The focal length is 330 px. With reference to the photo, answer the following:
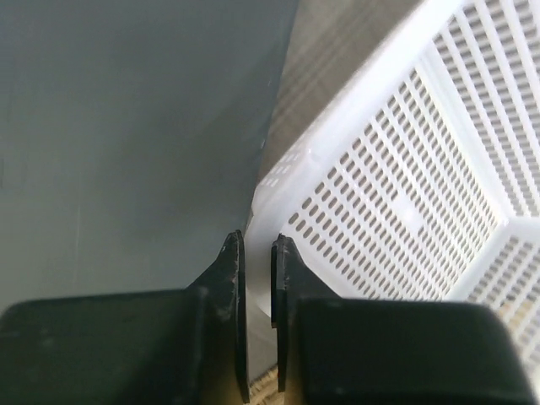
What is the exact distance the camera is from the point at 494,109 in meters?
0.290

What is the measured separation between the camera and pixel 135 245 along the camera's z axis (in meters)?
0.227

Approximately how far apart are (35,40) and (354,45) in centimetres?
21.1

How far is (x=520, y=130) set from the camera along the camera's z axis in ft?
0.952

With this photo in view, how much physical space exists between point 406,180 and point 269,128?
14.8 centimetres

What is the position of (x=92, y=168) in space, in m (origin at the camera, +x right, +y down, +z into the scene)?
(-0.108, -0.020, 0.198)

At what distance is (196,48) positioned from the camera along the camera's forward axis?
0.214 m

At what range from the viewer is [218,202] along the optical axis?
244 millimetres

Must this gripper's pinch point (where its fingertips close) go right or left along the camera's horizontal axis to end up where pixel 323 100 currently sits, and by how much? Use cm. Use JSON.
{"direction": "right", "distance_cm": 4.4}

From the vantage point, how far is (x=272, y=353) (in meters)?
0.297

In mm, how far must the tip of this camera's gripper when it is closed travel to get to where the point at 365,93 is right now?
88

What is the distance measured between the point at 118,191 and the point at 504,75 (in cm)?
30.4

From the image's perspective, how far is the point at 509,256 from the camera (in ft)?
1.196

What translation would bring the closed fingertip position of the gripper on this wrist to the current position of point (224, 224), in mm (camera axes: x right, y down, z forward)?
(-32, -1, 101)

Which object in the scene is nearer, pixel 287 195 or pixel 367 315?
pixel 367 315

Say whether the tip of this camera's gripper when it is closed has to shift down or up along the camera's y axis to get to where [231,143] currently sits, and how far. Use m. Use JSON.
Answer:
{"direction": "up", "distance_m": 0.061}

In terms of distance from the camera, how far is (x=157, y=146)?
0.219 metres

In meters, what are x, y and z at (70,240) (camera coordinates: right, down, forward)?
(-0.127, 0.025, 0.208)

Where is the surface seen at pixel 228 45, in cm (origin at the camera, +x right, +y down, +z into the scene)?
(-2.9, -10.6, 22.2)

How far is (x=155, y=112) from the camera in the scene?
0.213m

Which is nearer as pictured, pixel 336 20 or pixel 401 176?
pixel 336 20

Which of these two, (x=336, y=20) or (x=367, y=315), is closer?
(x=367, y=315)

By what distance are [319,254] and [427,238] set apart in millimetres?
133

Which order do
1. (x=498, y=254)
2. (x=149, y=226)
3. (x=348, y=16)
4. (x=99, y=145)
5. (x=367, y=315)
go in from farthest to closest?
(x=498, y=254)
(x=348, y=16)
(x=149, y=226)
(x=99, y=145)
(x=367, y=315)

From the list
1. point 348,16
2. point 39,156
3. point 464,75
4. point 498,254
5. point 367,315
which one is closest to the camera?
point 367,315

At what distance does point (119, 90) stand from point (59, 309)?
0.617 ft

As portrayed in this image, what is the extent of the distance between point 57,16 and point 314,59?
0.540 ft
